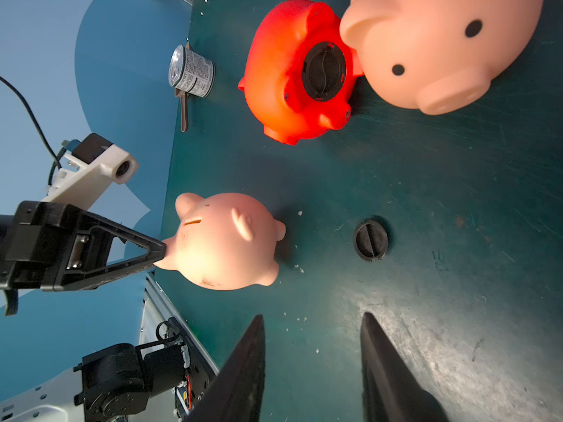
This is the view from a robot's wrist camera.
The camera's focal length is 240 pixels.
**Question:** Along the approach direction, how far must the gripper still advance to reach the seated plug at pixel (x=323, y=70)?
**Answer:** ~17.5 centimetres

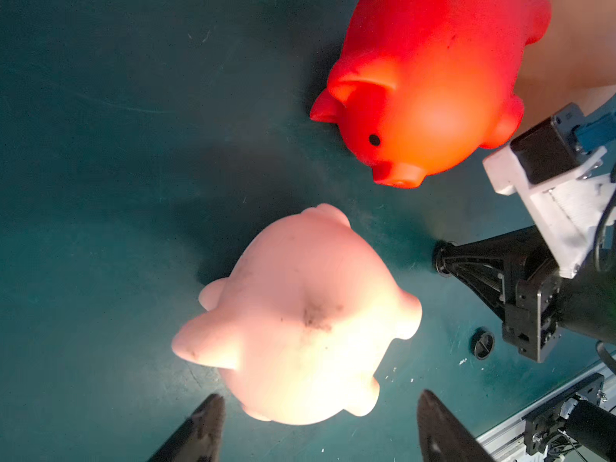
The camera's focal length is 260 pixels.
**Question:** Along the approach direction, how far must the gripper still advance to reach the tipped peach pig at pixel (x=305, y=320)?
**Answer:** ~2.0 centimetres

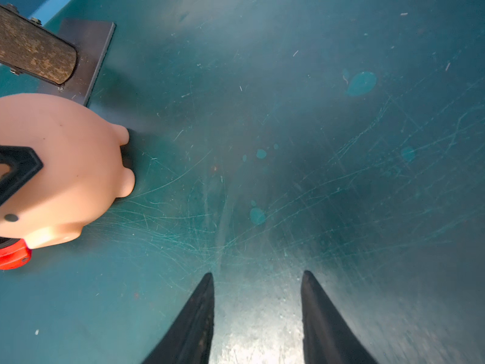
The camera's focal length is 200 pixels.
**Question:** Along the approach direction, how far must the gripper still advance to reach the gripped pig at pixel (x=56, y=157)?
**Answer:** ~7.3 centimetres

